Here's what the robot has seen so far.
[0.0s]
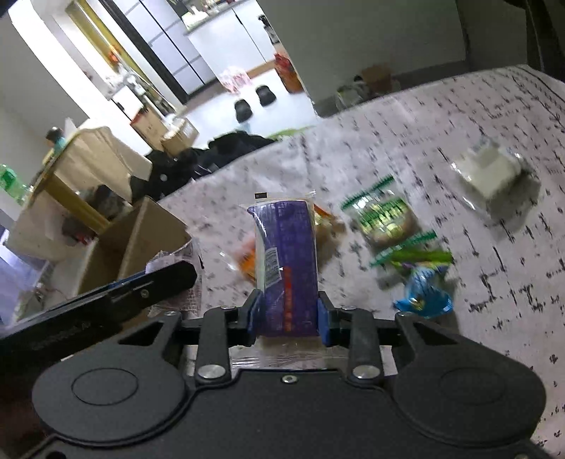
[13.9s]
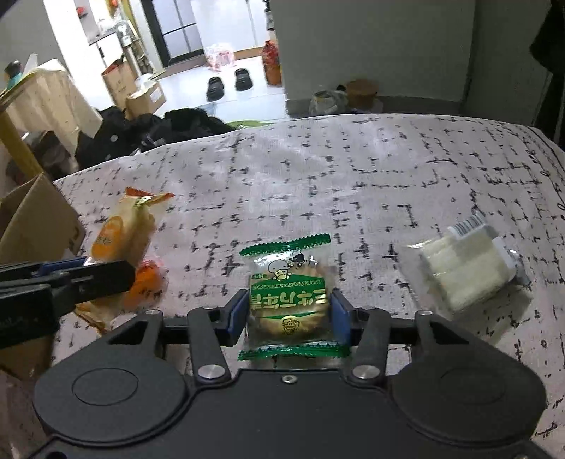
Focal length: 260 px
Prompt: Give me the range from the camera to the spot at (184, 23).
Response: 197.7 cm.

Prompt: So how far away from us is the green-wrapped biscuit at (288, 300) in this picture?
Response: 12.9 cm.

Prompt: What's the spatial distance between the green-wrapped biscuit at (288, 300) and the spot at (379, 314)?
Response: 5.1 cm.

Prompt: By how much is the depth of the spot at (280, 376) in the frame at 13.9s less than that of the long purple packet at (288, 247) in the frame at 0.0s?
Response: 8.7 cm.

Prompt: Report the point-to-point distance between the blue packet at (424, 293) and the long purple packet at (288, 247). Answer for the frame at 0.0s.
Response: 10.6 cm.

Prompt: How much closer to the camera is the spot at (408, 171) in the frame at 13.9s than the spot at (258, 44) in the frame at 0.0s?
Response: 169.5 cm.

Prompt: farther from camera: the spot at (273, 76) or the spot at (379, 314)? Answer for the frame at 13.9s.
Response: The spot at (273, 76).

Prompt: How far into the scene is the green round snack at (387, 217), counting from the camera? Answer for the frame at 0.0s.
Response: 22.4 cm.

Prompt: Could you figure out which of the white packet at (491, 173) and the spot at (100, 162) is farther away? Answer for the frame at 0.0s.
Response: The spot at (100, 162).

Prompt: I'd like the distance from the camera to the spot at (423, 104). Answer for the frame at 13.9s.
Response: 106.3 cm.

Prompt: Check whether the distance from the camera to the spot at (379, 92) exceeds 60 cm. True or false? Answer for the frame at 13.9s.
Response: True.

